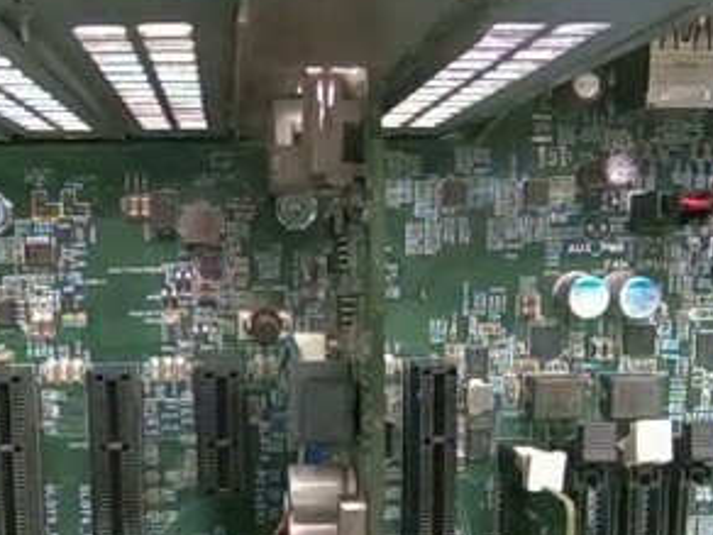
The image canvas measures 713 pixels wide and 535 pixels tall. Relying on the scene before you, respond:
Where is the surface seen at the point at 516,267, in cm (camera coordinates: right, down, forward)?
(3.1, 0.0, 19.4)

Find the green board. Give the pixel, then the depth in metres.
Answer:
[164,404], 0.186 metres

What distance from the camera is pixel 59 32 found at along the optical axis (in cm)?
9.2

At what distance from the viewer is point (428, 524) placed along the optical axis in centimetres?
18.8

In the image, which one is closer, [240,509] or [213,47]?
[213,47]

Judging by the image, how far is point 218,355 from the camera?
0.19 m

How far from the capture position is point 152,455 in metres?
0.19

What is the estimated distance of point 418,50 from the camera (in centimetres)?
10.9

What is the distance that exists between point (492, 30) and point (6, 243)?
0.12 metres

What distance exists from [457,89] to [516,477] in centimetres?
8.3

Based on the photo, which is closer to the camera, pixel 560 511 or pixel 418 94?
pixel 418 94

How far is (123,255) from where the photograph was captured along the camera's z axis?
0.18 meters

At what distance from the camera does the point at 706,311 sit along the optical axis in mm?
200

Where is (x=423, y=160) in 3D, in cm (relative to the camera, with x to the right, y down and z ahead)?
(1.3, -2.1, 19.2)

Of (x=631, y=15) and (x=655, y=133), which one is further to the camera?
(x=655, y=133)

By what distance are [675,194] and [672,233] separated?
0.063 ft

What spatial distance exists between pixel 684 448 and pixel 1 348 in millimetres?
131

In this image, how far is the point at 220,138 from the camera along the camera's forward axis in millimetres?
186
